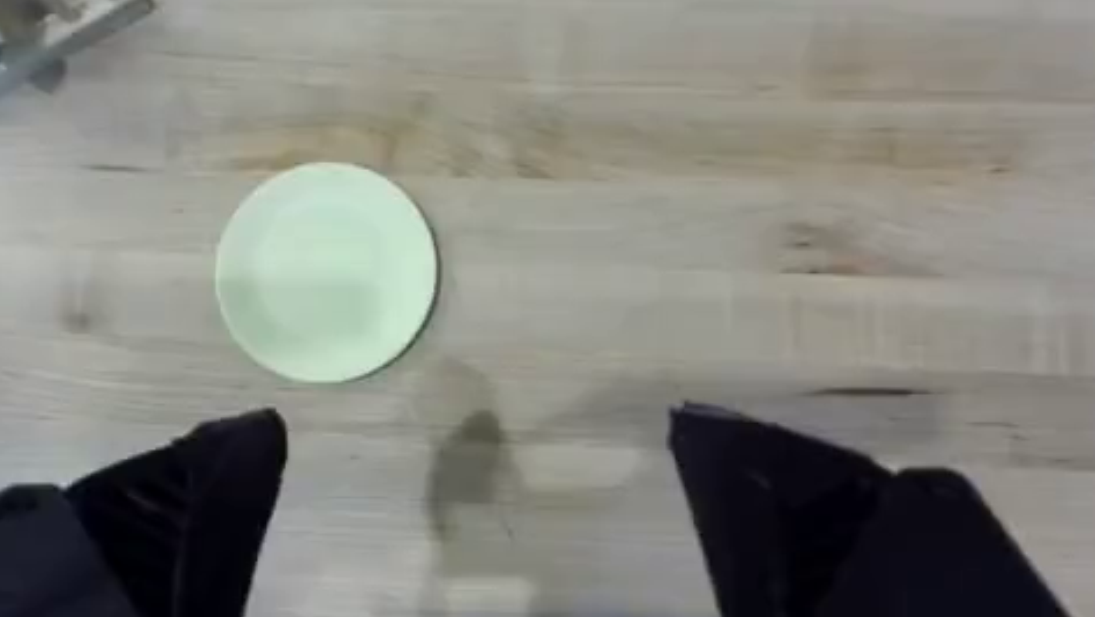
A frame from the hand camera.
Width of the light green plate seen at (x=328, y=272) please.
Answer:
115 millimetres.
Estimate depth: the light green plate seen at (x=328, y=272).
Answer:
435 millimetres.
